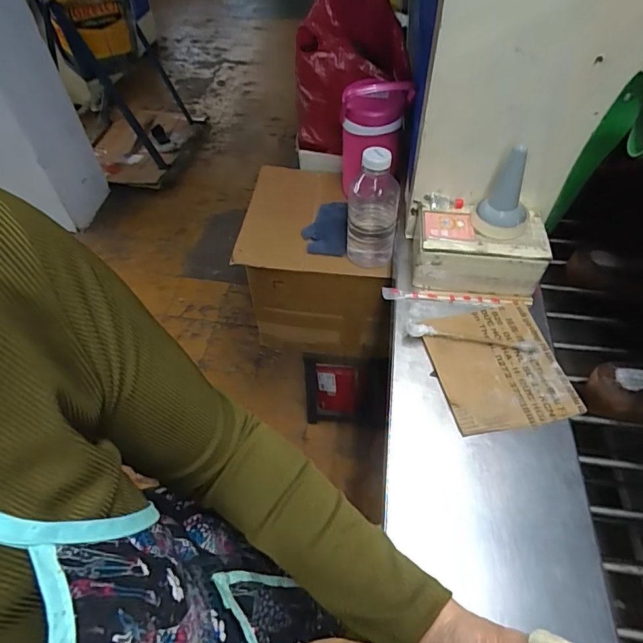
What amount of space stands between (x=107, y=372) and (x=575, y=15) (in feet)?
2.147

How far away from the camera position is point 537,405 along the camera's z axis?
2.014ft

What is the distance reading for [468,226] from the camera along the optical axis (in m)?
0.726

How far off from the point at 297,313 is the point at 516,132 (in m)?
0.558

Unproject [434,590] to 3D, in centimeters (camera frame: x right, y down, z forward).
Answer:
(7.5, 17.8, 30.0)

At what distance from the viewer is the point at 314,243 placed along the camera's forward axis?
0.946 m

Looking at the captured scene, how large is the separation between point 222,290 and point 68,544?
1.757 metres

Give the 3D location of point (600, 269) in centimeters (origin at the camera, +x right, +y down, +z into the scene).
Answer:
(49.0, -9.2, 78.9)

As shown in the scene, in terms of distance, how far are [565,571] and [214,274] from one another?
5.573 feet

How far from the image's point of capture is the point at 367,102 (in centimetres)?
83.8

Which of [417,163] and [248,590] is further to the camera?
[417,163]

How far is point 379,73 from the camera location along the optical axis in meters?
0.887

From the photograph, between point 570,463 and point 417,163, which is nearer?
point 570,463

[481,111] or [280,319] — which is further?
[280,319]

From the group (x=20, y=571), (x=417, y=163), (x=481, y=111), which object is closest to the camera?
(x=20, y=571)

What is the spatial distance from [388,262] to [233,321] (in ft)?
3.228

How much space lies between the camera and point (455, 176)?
28.62 inches

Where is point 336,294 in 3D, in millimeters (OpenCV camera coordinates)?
(31, -57, 950)

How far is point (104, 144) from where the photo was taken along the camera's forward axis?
8.164 feet

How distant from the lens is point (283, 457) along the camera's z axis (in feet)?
1.166

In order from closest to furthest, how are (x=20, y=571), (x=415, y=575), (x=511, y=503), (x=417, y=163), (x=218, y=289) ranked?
(x=20, y=571)
(x=415, y=575)
(x=511, y=503)
(x=417, y=163)
(x=218, y=289)

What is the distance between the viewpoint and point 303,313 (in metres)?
1.016

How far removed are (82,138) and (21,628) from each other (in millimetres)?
2169
